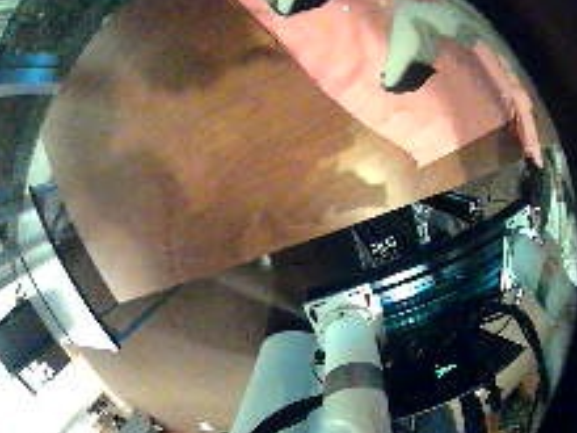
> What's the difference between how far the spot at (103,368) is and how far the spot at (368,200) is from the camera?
1.764 meters
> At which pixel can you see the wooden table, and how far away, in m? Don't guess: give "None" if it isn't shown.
(205,132), 0.261 meters
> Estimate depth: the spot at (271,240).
0.289 meters
